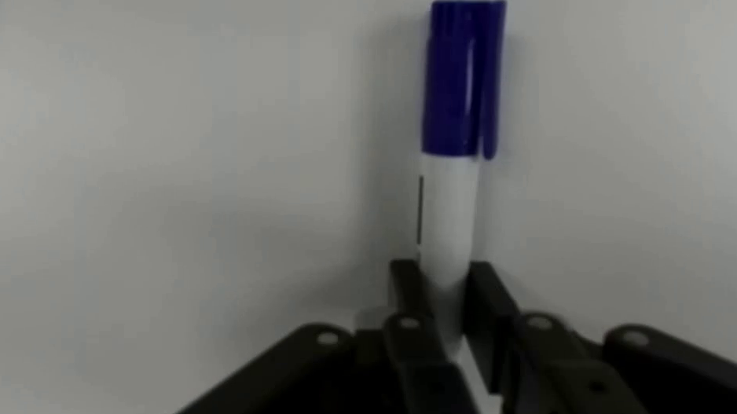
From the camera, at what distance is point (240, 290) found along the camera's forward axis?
18.2 cm

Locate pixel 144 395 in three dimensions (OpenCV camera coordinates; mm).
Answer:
(-78, 66, 195)

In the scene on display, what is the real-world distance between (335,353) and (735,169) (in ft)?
0.418

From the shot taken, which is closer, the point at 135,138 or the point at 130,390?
the point at 135,138

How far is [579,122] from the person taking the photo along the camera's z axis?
0.165 m

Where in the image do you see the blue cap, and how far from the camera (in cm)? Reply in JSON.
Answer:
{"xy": [462, 81], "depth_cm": 14.5}

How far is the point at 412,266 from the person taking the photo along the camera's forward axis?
0.529ft

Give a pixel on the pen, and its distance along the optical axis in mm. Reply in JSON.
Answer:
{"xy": [452, 183], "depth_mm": 152}

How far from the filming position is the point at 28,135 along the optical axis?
170 millimetres

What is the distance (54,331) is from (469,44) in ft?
0.528

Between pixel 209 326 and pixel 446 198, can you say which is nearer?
pixel 446 198

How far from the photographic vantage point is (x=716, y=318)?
18.0 cm

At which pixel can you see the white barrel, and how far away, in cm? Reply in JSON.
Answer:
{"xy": [448, 219], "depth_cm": 15.5}

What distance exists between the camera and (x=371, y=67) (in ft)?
0.531

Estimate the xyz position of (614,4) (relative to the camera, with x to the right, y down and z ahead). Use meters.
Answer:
(0.064, -0.053, 0.156)

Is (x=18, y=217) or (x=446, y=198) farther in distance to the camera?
(x=18, y=217)

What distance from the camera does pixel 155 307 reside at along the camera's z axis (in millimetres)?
185

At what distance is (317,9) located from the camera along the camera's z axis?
15.8 centimetres

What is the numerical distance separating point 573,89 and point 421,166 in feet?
0.152

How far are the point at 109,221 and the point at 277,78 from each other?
0.231ft
